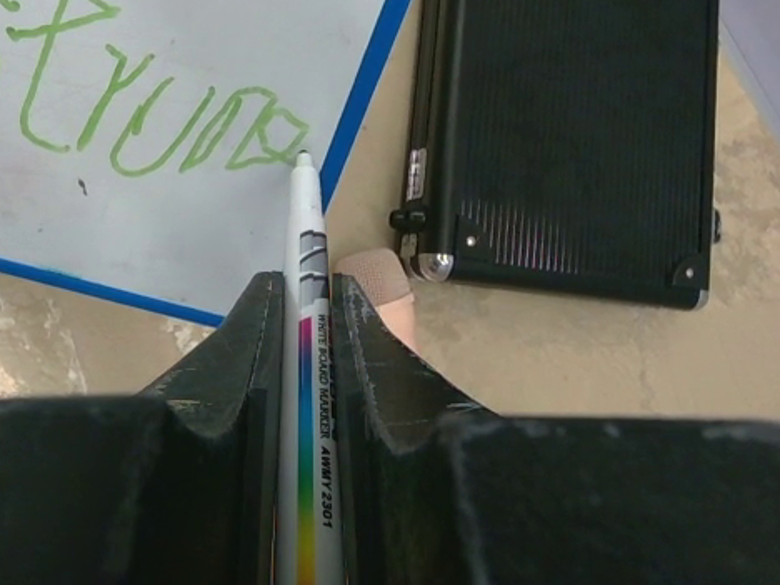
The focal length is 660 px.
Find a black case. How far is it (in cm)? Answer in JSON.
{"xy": [559, 174], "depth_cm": 40.7}
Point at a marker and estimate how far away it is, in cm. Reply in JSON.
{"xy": [307, 505], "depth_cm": 9.7}
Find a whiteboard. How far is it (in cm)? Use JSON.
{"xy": [65, 24], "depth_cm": 16.8}
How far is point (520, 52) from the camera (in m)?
0.409
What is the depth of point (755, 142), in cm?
53.0
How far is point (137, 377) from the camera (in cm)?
39.1
